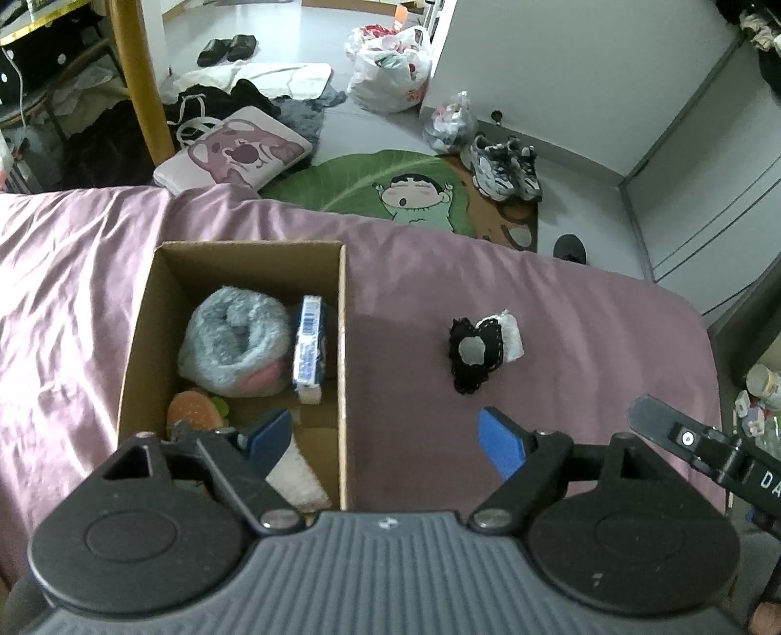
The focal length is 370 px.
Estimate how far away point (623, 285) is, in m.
0.390
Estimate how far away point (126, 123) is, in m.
0.718
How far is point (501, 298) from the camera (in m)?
0.347
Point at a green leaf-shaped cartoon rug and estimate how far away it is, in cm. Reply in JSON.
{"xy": [391, 180], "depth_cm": 96.1}
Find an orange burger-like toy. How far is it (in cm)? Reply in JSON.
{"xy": [187, 412], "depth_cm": 23.0}
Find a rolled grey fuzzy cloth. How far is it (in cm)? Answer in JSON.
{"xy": [233, 343], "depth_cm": 23.4}
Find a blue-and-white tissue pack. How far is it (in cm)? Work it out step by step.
Location: (307, 347)
Edge pixels: (295, 348), (324, 351)
Span in pixels = √((324 - 295)² + (351 - 348)²) = 29 px
Actual span ≈ 2.0 cm
Depth = focal length × actual span / span in pixels = 370 × 2.0 / 29 = 25.5 cm
